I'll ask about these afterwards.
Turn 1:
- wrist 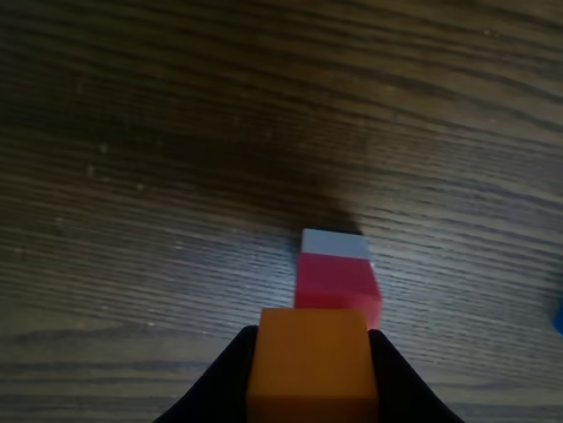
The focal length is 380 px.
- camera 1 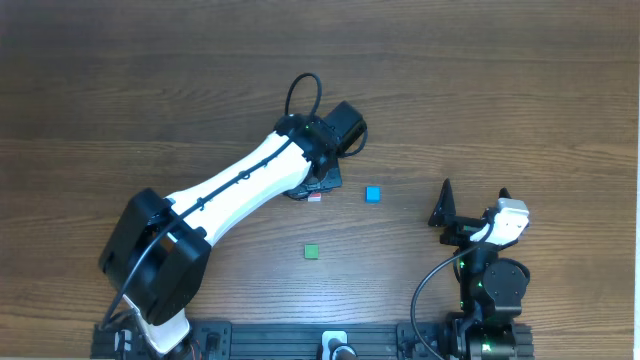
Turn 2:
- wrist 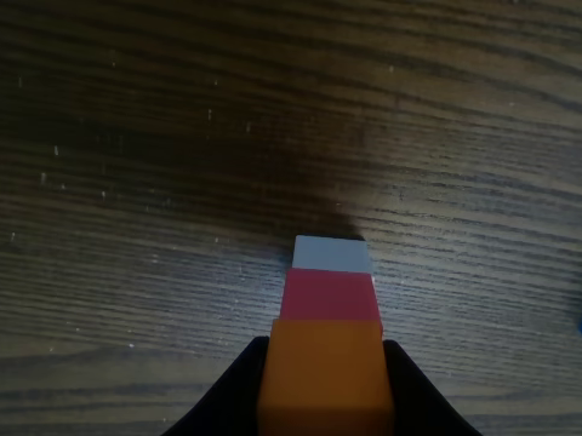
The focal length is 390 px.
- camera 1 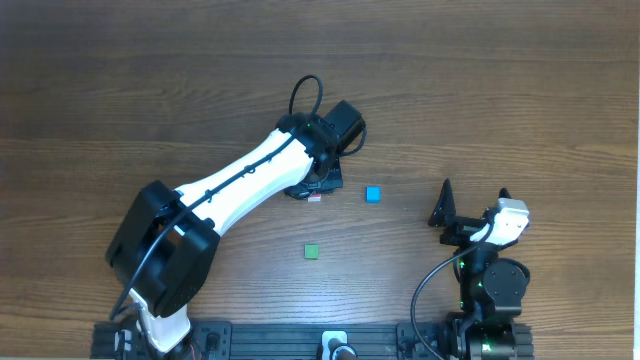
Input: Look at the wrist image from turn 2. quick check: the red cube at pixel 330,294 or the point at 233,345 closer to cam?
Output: The red cube at pixel 330,294
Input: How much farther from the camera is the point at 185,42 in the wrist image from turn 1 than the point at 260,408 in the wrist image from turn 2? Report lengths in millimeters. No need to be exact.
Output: 68 millimeters
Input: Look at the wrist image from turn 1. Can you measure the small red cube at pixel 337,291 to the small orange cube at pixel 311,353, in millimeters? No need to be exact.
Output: 31 millimeters
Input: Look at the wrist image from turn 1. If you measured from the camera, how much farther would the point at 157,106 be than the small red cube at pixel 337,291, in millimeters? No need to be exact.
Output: 39 millimeters
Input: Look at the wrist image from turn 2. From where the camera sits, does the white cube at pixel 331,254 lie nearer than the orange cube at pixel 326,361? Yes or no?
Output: No
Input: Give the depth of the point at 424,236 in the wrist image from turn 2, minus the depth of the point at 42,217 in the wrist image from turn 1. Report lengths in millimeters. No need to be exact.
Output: -24 millimeters
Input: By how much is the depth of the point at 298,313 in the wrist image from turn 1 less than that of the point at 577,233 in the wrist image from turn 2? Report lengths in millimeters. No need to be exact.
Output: 48 millimeters
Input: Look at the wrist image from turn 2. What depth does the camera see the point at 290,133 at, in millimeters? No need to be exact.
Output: 132 millimeters
